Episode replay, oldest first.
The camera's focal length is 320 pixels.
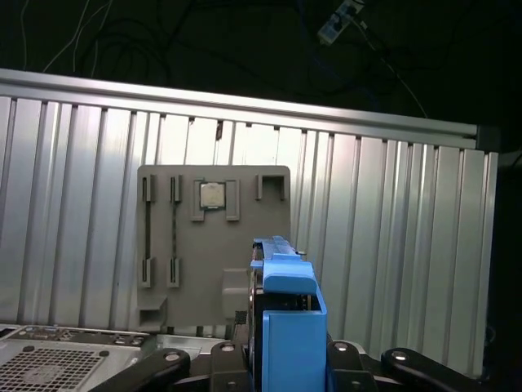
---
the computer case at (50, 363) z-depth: 33.0 centimetres
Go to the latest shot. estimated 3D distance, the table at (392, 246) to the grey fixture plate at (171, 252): 31.0 centimetres
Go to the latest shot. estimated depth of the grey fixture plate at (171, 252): 42.3 centimetres
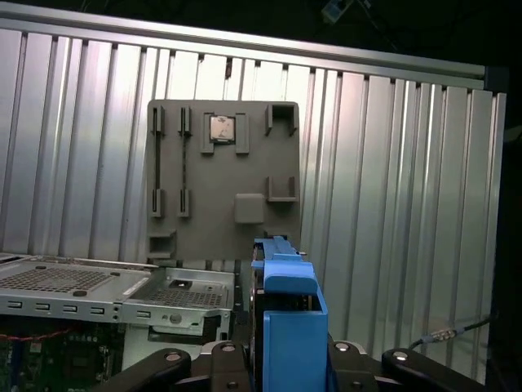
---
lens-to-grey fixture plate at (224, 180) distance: 44.0 centimetres
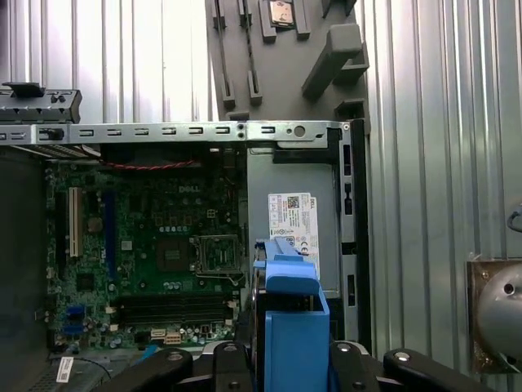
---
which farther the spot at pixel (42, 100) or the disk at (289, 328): the spot at pixel (42, 100)
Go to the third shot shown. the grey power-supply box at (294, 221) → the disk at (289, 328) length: 17.7 centimetres
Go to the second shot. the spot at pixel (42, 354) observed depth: 40.7 centimetres
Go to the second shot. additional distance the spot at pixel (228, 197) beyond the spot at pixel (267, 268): 32.2 centimetres
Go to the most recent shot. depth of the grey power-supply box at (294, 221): 28.3 centimetres
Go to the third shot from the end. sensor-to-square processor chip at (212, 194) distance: 43.2 centimetres
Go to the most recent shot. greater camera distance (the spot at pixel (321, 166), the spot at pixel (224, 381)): the spot at pixel (321, 166)
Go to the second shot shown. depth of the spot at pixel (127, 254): 43.7 centimetres
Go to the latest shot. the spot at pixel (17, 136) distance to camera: 25.4 centimetres
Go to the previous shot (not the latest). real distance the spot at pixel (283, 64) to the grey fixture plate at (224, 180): 18.8 centimetres
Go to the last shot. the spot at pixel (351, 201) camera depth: 27.7 centimetres
